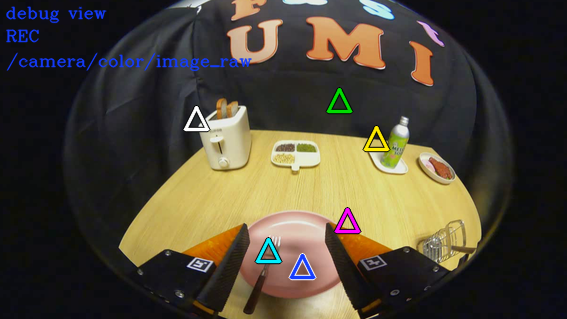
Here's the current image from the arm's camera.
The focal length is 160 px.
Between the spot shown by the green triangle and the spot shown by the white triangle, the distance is eighty-one centimetres.
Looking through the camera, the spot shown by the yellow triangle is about seventy-one centimetres away.
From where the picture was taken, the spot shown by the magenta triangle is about thirty centimetres away.
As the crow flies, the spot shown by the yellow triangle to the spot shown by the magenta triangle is sixty-one centimetres.
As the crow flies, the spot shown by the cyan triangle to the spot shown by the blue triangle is seven centimetres.
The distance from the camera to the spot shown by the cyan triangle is twenty-five centimetres.
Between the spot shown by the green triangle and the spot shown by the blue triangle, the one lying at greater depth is the spot shown by the green triangle.
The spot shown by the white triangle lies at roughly eighty-one centimetres from the camera.
